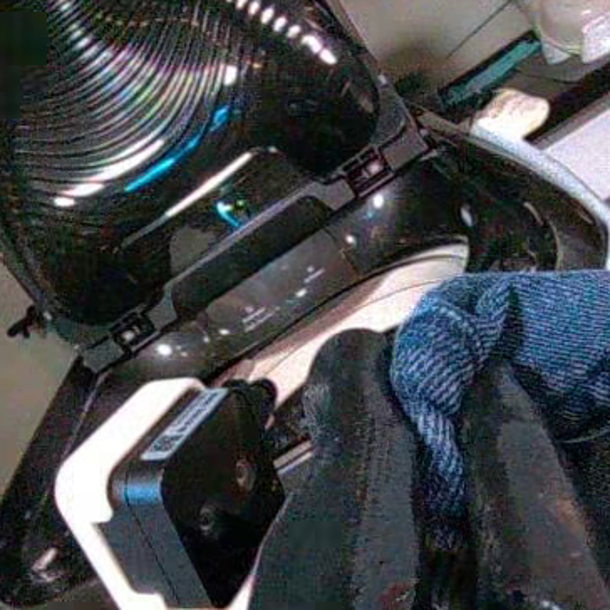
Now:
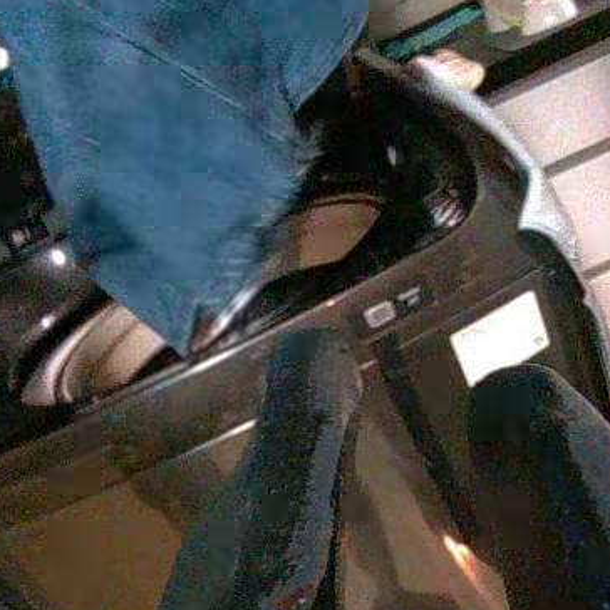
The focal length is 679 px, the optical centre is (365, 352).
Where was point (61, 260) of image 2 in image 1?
[167, 351]
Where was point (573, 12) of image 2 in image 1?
out of view
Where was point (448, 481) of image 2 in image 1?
hidden
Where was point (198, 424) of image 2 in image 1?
hidden
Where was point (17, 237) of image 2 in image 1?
[128, 335]
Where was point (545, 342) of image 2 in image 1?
out of view
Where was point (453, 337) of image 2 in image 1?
hidden
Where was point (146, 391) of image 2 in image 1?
hidden
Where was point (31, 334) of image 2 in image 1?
hidden
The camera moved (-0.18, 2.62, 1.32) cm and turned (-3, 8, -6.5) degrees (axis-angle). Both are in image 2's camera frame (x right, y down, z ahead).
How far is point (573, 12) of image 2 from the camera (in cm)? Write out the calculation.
Match in image 1: out of view, so can't triangulate
Depth by eye ≈ 118.3 cm
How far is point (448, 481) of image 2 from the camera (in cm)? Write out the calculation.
Match in image 1: hidden, so can't triangulate
Depth by eye ≈ 50.0 cm
